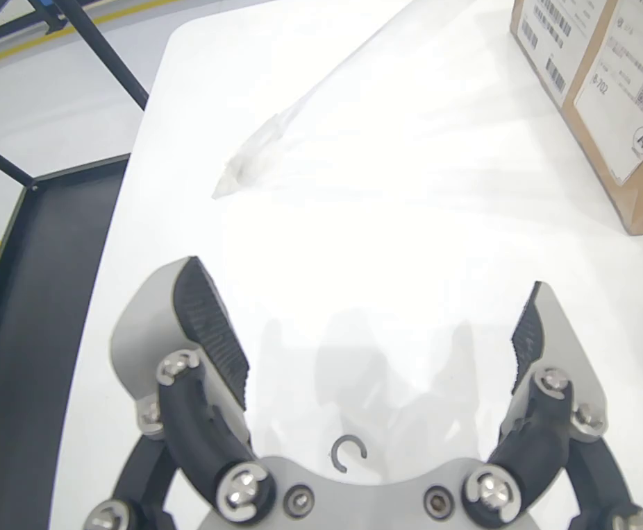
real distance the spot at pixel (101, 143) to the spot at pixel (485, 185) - 162.8 cm
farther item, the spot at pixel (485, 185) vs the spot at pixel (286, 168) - The spot at pixel (286, 168)
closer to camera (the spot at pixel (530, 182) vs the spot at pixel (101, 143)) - The spot at pixel (530, 182)
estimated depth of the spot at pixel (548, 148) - 22.2 cm
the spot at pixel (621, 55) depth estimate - 15.7 cm
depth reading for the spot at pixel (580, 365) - 8.1 cm
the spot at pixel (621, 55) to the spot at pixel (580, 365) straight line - 19.2 cm
